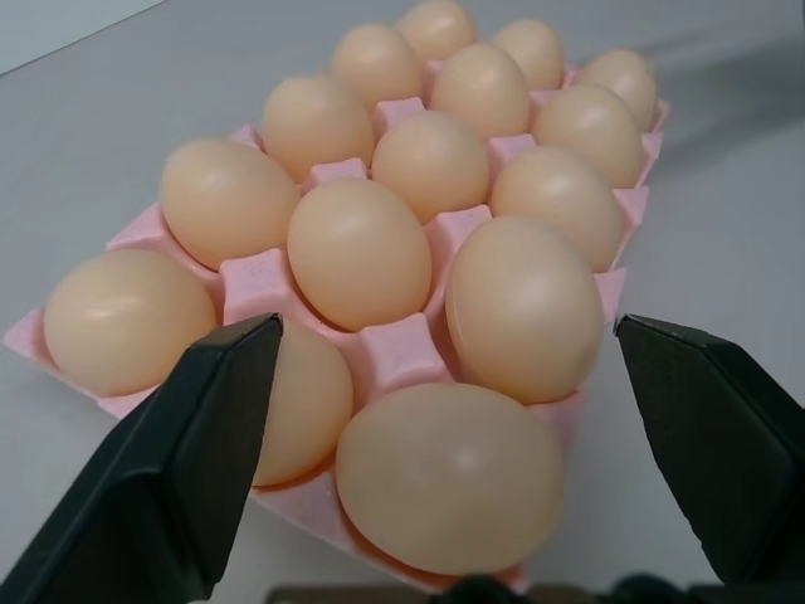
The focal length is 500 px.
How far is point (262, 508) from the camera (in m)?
0.123
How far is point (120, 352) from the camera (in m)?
0.111
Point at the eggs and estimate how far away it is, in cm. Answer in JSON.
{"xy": [357, 253], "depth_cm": 12.2}
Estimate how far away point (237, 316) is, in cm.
12.5
